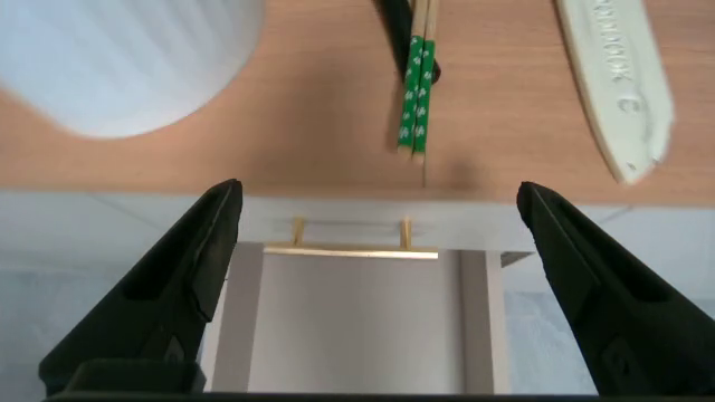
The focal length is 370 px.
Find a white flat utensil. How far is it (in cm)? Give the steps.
Location: (615, 91)
Edges: (580, 96), (663, 70)
Apparent size = √((663 - 580)² + (96 - 70)²) = 87 px
True size ≈ 4.6 cm
Depth = focal length × true size / apparent size = 370 × 4.6 / 87 = 19.6 cm
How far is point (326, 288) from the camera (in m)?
0.580
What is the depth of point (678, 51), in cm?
22.2
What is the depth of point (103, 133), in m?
0.217
